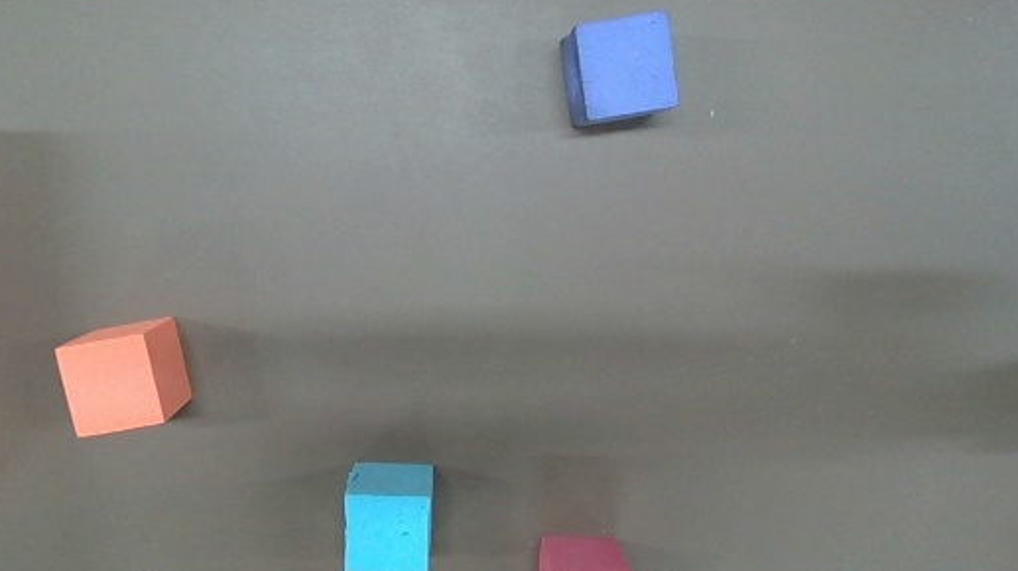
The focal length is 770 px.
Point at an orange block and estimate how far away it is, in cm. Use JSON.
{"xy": [125, 377], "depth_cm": 49.6}
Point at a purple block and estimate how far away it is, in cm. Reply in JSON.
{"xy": [623, 69], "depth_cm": 47.3}
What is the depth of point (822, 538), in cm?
59.6
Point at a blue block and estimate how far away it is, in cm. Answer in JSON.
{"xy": [390, 518], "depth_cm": 51.3}
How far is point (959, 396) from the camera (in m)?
0.58
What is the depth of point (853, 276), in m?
0.56
